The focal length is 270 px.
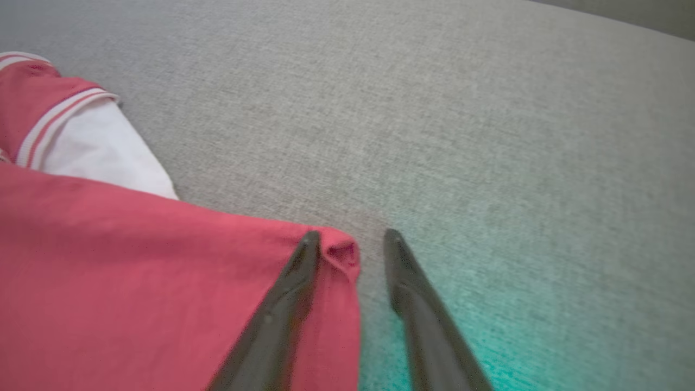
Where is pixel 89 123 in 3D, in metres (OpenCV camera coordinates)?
(-0.129, -0.047, 0.128)

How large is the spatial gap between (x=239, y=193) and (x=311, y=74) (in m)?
0.08

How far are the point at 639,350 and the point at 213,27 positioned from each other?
0.26m

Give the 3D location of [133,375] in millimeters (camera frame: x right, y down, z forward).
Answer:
(-70, 51, 84)

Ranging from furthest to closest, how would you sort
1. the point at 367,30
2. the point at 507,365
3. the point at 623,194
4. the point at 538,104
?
the point at 367,30 → the point at 538,104 → the point at 623,194 → the point at 507,365

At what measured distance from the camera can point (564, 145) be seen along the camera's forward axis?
4.47 inches

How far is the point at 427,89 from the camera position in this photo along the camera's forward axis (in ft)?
0.43

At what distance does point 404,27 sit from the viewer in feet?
0.52

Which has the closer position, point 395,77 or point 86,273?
point 86,273

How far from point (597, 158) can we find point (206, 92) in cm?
18.9

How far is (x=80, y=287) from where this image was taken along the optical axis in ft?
0.32

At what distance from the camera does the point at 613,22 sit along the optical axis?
170mm

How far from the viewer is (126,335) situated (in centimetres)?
8.9

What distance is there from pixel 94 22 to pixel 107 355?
0.830 ft

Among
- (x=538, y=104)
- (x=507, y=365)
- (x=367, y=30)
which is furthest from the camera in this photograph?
(x=367, y=30)

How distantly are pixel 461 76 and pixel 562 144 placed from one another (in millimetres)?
58

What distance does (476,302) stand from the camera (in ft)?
0.29

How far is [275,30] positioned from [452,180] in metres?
0.14

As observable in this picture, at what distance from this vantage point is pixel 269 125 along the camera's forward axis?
5.01 inches

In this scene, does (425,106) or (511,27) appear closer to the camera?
(425,106)

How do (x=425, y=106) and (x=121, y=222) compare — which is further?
(x=425, y=106)

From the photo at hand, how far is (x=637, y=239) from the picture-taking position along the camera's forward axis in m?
0.10

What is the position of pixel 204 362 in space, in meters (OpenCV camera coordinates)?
(-0.047, 0.047, 0.086)
